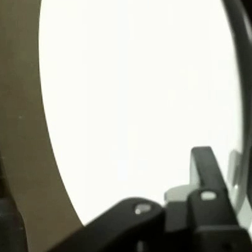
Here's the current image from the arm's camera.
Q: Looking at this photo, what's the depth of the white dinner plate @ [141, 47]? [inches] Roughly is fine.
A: That's 9 inches.
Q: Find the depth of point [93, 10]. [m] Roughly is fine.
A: 0.26 meters, roughly.
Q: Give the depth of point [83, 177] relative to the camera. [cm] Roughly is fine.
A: It's 29 centimeters away.
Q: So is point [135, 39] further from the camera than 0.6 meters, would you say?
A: no
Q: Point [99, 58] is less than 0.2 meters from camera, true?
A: no
